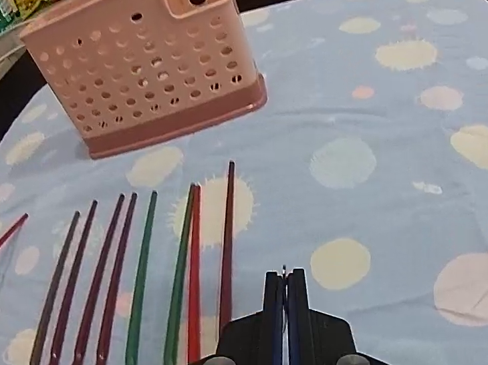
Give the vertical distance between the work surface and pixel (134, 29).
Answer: 0.108 metres.
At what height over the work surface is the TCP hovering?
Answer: 0.087 metres.
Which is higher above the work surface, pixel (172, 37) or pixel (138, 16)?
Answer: Pixel (138, 16).
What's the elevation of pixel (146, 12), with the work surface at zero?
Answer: 0.117 metres.
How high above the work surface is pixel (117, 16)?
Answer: 0.123 metres.
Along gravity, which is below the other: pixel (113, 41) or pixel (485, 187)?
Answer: Pixel (485, 187).
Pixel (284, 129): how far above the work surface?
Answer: 0.000 metres.
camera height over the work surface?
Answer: 0.202 metres.
